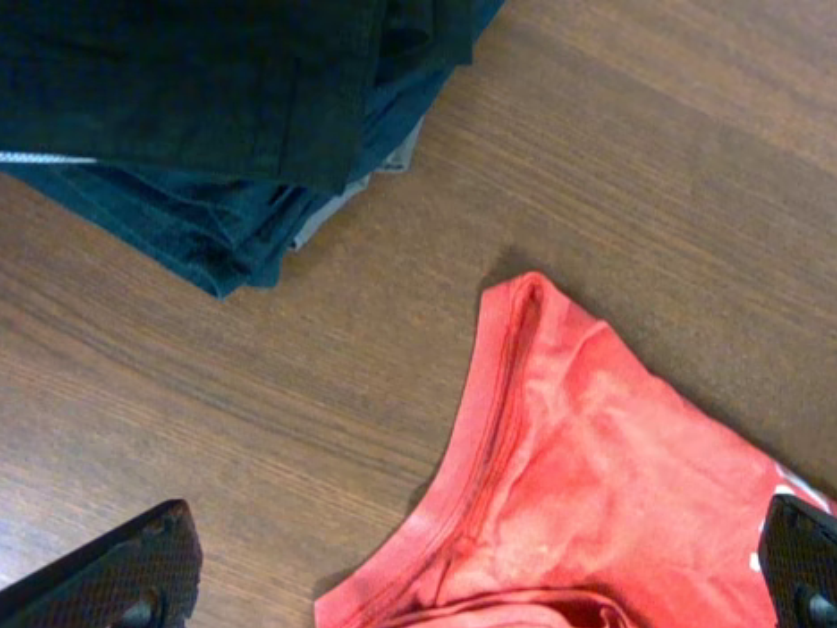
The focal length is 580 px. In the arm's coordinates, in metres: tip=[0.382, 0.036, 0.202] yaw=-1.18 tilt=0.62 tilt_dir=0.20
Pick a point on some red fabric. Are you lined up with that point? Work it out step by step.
Red fabric: at (580, 534)
Spot straight below the gripper: (425, 449)
Gap right in the image ≈ 0.081 m
Gap up in the image ≈ -0.043 m
Image right, in the arm's axes = (cos(yaw), sin(yaw)) = (cos(-1.18), sin(-1.18)) = (0.381, -0.925)
Image up, in the arm's axes = (-sin(yaw), cos(yaw)) = (0.925, 0.381)
Move = gap right × image right + gap up × image up = 0.081 × (0.381, -0.925) + (-0.043) × (0.925, 0.381) = (-0.009, -0.091) m
Target = tip + move = (0.382, 0.036) + (-0.009, -0.091) = (0.373, -0.055) m
Distance to move = √((-0.009)² + (-0.091)²) = 0.091 m
Lined up (within 0.02 m)? 0.091 ≥ 0.02, so no
